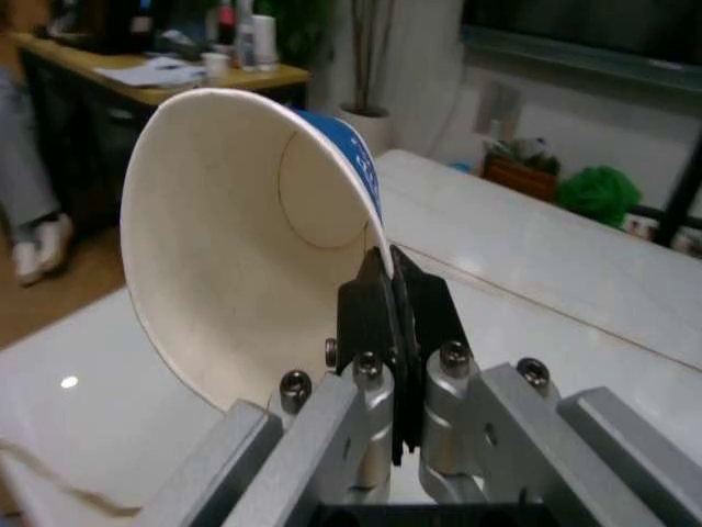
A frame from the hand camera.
<question>Looking from the camera, how much further away is the spot at pixel (448,23) than the white table at (528,265)?
[A] 1.55 metres
[B] 0.38 metres
[C] 0.77 metres
[D] 3.12 metres</question>
<answer>A</answer>
<question>Tell me which of the paper cup at (236,230) and the spot at pixel (65,258) sits nearer to the lens.
[A] the spot at pixel (65,258)
[B] the paper cup at (236,230)</question>
<answer>B</answer>
<question>What depth would a depth sensor at the camera report for the spot at pixel (468,68)?
[A] 3.15 metres
[B] 1.37 metres
[C] 2.08 metres
[D] 0.91 metres</question>
<answer>C</answer>
<question>Who is nearer to the camera, the spot at pixel (125,437) or the spot at pixel (459,63)?
[A] the spot at pixel (459,63)
[B] the spot at pixel (125,437)</question>
<answer>B</answer>
<question>Estimate the camera's range to the spot at pixel (250,189).
[A] 0.36 metres
[B] 0.18 metres</question>
<answer>B</answer>
<question>Could you estimate how far the spot at pixel (421,110) is from the camera?
[A] 3.39 metres
[B] 1.55 metres
[C] 1.05 metres
[D] 2.29 metres</question>
<answer>D</answer>
